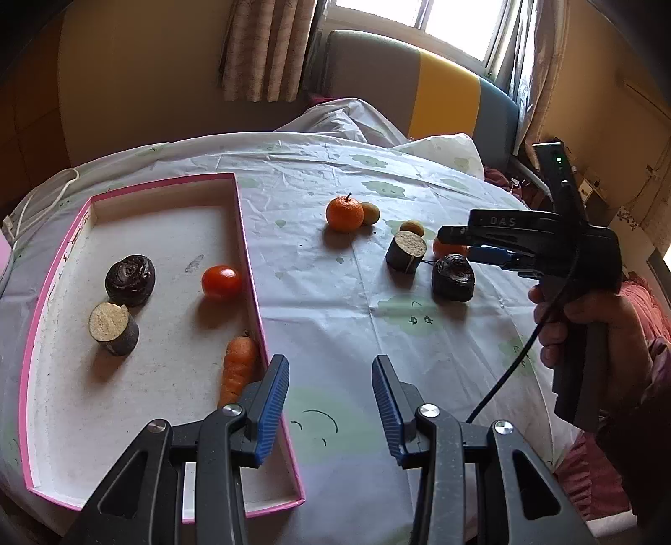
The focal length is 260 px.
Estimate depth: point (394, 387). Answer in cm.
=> I'd say 9.0 centimetres.
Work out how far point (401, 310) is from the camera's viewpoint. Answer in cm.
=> 21.0 centimetres from the camera.
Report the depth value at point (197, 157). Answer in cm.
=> About 31.2 centimetres.
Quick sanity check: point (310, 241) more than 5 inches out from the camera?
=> Yes.
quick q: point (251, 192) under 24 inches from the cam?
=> Yes.
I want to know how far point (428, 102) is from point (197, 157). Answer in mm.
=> roughly 1031 millimetres
